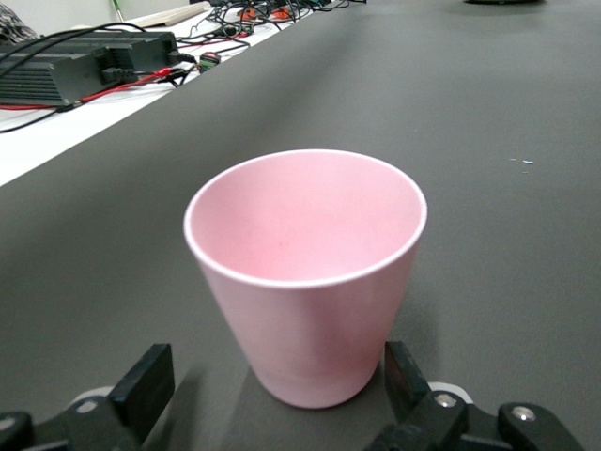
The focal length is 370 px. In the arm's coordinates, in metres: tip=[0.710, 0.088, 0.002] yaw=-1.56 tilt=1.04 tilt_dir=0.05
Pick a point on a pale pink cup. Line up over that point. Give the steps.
Pale pink cup: at (303, 237)
Going straight down, the gripper lands at: (280, 367)
Gap right in the picture ≈ 0.015 m
Gap up in the picture ≈ 0.024 m
Picture right, in the arm's axes = (cos(yaw), sin(yaw)) = (cos(-1.56), sin(-1.56)) = (0.011, -1.000)
Picture up, in the arm's axes = (-sin(yaw), cos(yaw)) = (1.000, 0.011)
Move = gap right × picture right + gap up × picture up = 0.015 × (0.011, -1.000) + 0.024 × (1.000, 0.011) = (0.024, -0.015) m
Goal = tip + move = (0.710, 0.088) + (0.024, -0.015) = (0.734, 0.073) m
Length of the move = √(0.024² + (-0.015)²) = 0.028 m
Lined up to begin with (within 0.02 m)? 0.028 ≥ 0.02, so no
